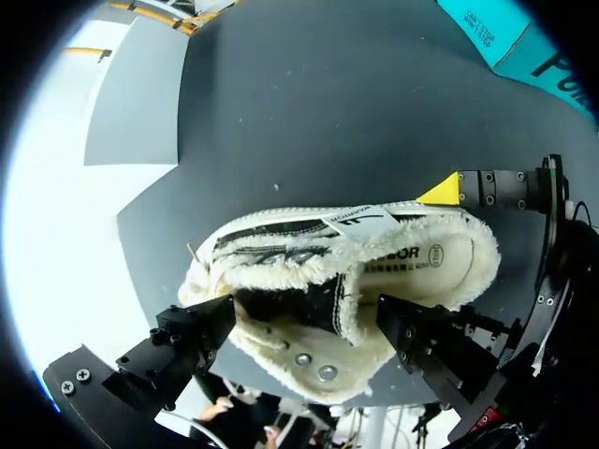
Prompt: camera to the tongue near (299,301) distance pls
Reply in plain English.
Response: Maybe 11.2 cm.

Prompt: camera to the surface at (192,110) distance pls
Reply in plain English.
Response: Maybe 19.6 cm.

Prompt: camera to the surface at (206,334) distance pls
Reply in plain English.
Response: Maybe 7.3 cm.

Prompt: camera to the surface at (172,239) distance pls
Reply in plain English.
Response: Maybe 24.8 cm.

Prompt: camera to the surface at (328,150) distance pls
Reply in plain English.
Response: Maybe 15.3 cm.

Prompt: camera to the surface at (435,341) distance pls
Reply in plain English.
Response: Maybe 5.0 cm.

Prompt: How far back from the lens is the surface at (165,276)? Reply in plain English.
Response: About 27.9 cm.

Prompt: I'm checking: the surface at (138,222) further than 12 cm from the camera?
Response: Yes.

